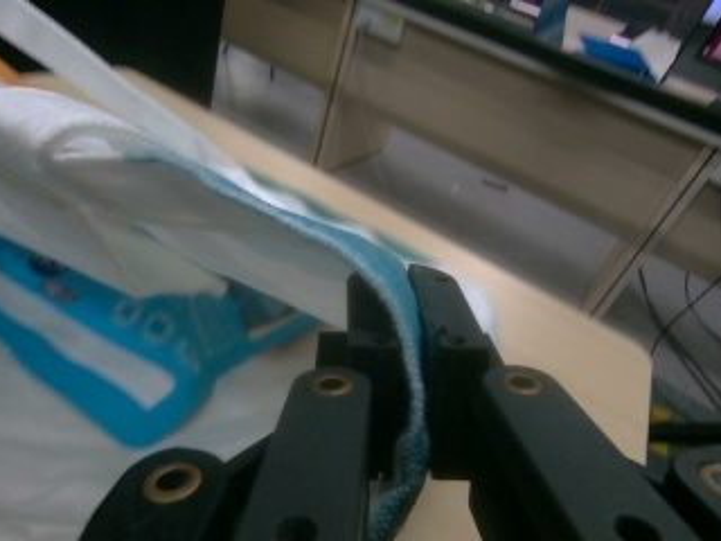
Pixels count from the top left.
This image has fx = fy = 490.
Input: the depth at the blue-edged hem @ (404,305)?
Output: 9.3 cm
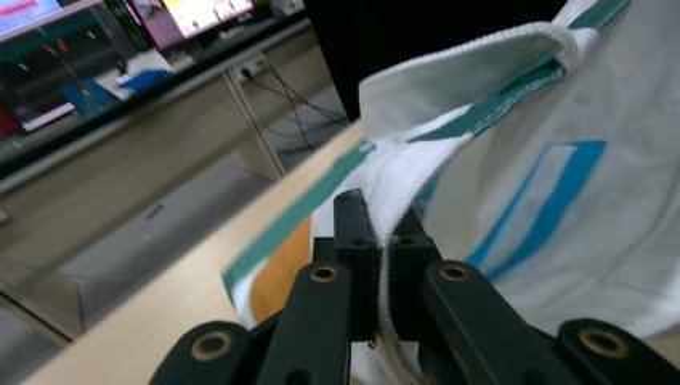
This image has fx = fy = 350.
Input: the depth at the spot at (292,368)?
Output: 4.9 cm
